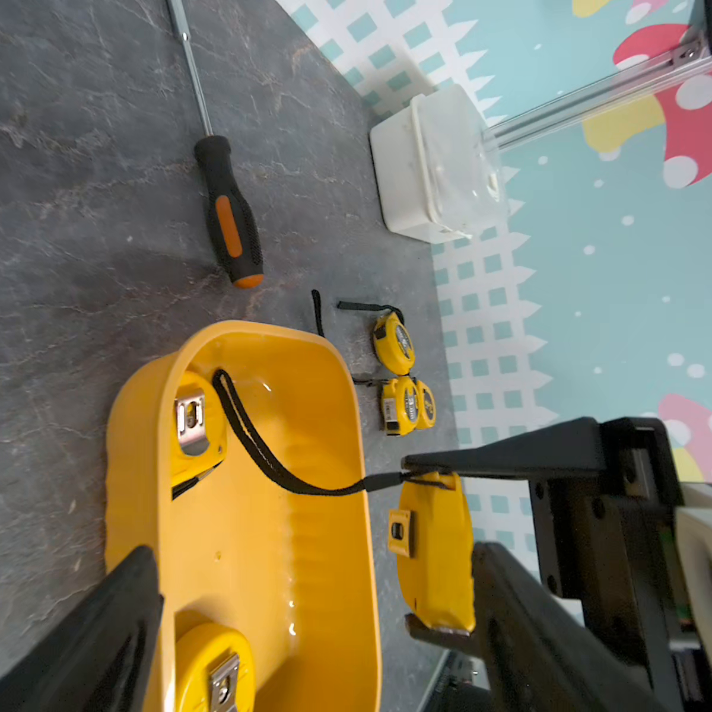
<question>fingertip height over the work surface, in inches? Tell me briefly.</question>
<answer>The tips are 5.6 inches up.</answer>
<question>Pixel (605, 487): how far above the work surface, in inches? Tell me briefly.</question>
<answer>Its height is 8.0 inches.</answer>
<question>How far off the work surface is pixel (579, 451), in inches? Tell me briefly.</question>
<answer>Its height is 7.7 inches.</answer>
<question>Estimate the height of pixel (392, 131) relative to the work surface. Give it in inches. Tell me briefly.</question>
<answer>Its height is 1.5 inches.</answer>
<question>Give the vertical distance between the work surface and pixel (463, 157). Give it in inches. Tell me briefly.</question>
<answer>It's 4.6 inches up.</answer>
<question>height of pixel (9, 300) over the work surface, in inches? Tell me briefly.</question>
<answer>It's 0.0 inches up.</answer>
